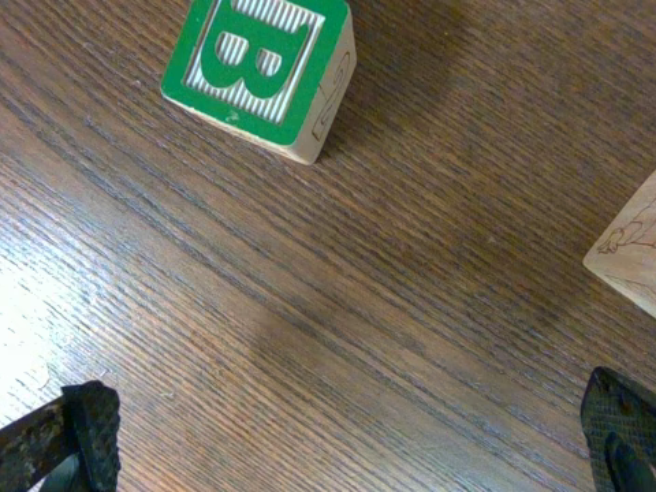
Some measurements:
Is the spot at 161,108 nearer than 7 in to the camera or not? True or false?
True
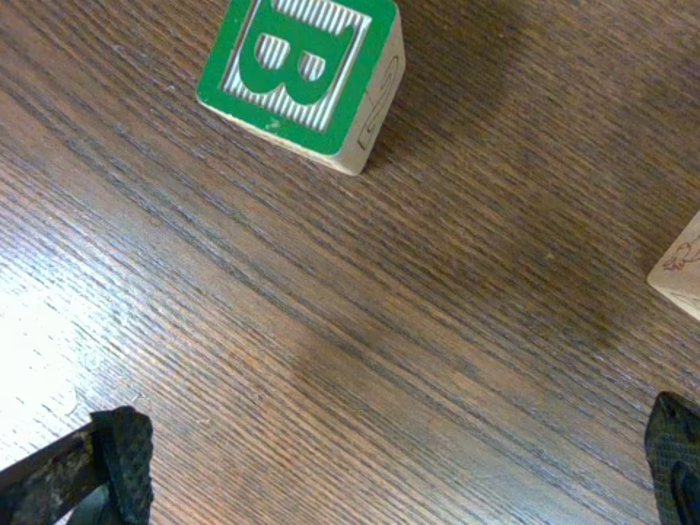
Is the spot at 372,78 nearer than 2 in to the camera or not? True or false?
False
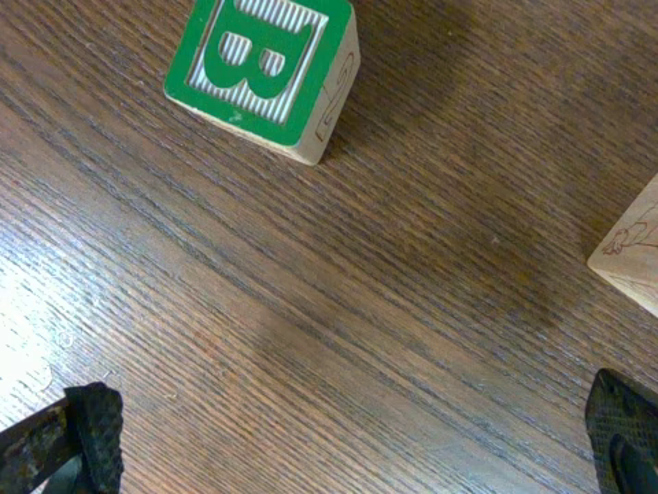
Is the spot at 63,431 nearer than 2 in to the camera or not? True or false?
False
